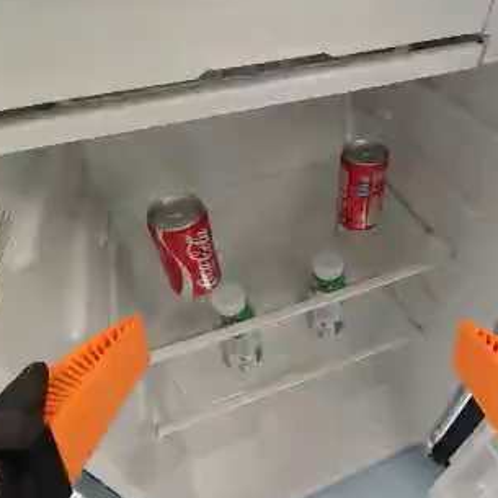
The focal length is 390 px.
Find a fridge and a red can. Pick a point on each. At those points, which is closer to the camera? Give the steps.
Fridge: pixel (41, 35), depth: about 17.9 cm
Red can: pixel (180, 224), depth: about 37.0 cm
Comparison: 17.9 < 37.0
Closer to the camera: fridge
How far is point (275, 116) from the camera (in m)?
0.559
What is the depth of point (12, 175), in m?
0.270
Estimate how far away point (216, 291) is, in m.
0.485
